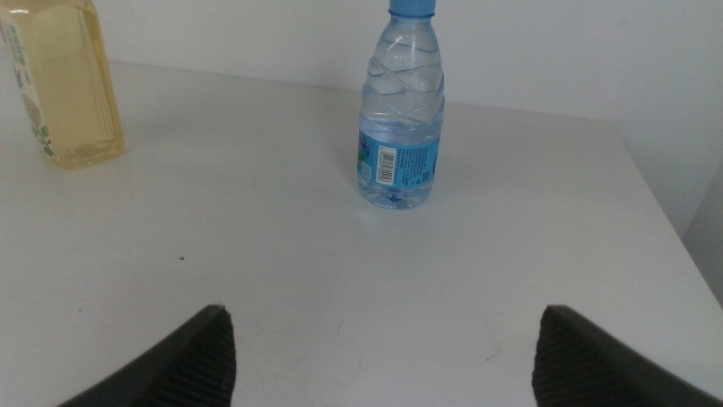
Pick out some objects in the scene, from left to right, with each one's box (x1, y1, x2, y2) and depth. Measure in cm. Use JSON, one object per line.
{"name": "yellow liquid bottle", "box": [0, 0, 124, 168], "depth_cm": 38.4}
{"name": "clear plastic water bottle", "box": [357, 0, 444, 209], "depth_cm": 37.8}

